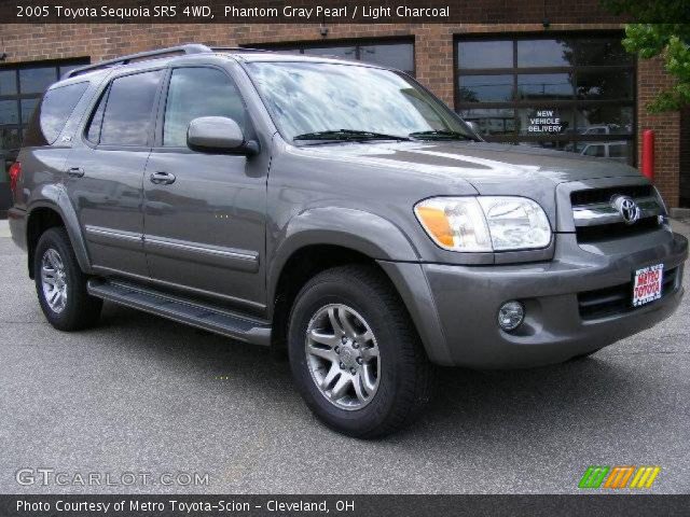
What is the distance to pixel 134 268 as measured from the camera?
4.72 metres

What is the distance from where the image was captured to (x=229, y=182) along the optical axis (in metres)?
3.89

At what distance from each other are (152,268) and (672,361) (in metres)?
3.29

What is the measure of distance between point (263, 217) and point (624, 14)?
1103cm

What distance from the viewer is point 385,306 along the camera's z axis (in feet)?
10.4

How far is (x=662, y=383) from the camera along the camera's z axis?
4062 millimetres

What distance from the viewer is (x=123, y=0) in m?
13.9

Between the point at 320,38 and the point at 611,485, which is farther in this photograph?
the point at 320,38

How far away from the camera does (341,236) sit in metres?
3.28

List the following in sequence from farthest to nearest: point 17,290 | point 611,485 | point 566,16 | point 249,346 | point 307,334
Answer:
point 566,16
point 17,290
point 249,346
point 307,334
point 611,485

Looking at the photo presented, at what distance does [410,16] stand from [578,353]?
10.8 m

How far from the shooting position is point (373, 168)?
3299mm

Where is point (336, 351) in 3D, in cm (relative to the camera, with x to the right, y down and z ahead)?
(-4, 45, 345)

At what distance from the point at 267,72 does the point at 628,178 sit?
203 cm

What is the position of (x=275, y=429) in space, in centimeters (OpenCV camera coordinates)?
(-35, 85, 358)

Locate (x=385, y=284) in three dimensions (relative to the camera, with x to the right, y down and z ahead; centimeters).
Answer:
(18, 12, 326)

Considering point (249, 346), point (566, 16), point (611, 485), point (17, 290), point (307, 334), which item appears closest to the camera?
point (611, 485)

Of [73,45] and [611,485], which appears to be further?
[73,45]

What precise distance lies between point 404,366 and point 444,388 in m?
1.06

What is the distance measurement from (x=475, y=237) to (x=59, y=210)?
3.51 metres

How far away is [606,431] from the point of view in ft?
11.3

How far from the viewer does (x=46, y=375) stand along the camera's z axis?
177 inches

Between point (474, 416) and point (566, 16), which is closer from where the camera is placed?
point (474, 416)
